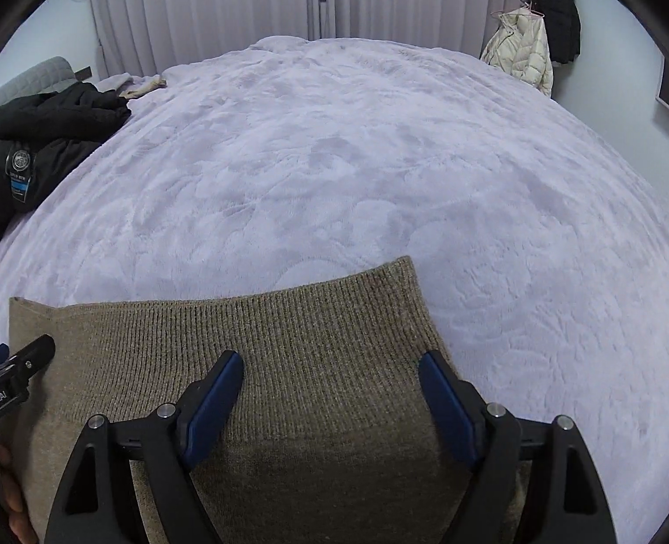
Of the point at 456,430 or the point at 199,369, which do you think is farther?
the point at 199,369

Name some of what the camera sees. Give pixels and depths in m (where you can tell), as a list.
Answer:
- blanket (360, 160): 0.170 m
- cream puffer coat (522, 45)

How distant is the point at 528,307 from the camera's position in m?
0.100

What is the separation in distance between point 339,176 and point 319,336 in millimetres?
103

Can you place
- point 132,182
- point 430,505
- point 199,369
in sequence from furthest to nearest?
point 132,182
point 199,369
point 430,505

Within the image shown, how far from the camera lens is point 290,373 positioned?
0.093 meters

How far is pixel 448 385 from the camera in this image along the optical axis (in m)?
0.078

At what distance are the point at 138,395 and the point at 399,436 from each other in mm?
105

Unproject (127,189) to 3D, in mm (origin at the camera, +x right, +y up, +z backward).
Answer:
(-170, 71, -168)

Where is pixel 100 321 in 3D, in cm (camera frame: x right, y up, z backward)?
(-12.2, -2.4, -10.0)

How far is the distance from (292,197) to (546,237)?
0.501 ft

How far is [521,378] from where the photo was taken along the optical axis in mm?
83

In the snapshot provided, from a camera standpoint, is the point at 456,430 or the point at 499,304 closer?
the point at 456,430

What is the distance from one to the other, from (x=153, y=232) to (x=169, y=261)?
1.28 inches

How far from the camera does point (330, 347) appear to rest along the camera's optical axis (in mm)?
99

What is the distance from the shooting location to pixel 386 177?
0.157 meters

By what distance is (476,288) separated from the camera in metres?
0.108

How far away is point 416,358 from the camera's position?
0.094 m
